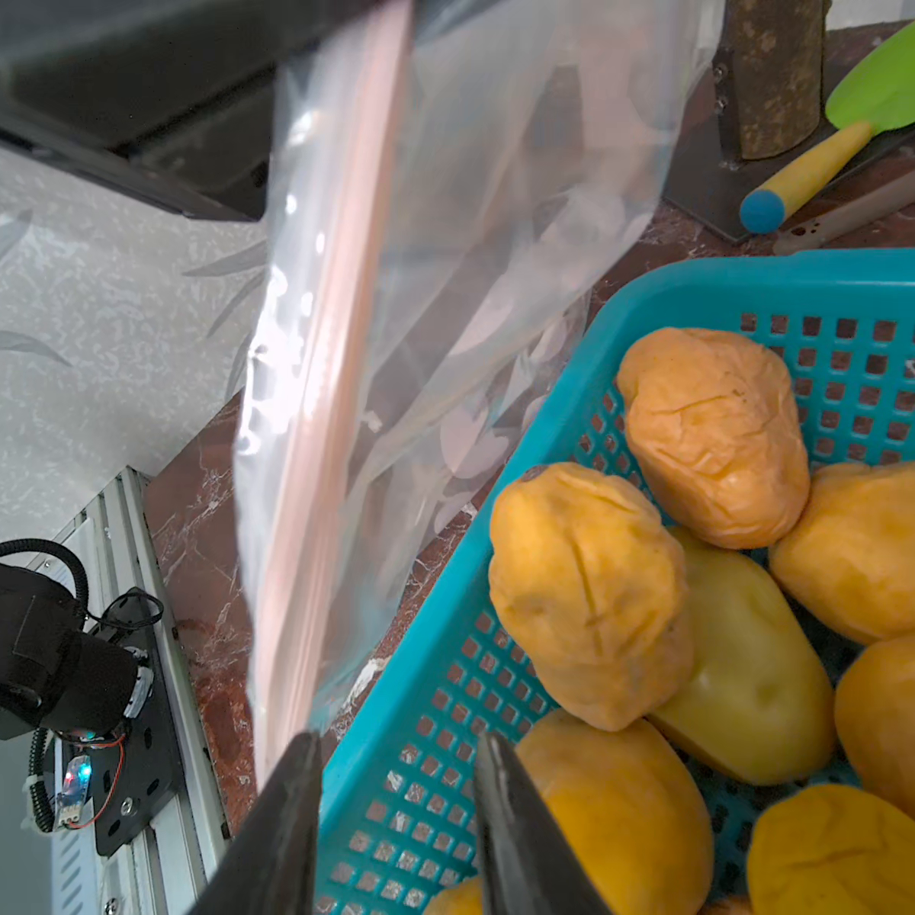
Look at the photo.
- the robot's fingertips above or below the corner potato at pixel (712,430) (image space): below
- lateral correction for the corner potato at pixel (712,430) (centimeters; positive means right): 11.6
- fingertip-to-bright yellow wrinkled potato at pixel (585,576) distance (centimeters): 8.7
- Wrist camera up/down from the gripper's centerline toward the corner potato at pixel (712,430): up
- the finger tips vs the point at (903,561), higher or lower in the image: lower
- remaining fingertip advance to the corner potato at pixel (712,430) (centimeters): 11.2
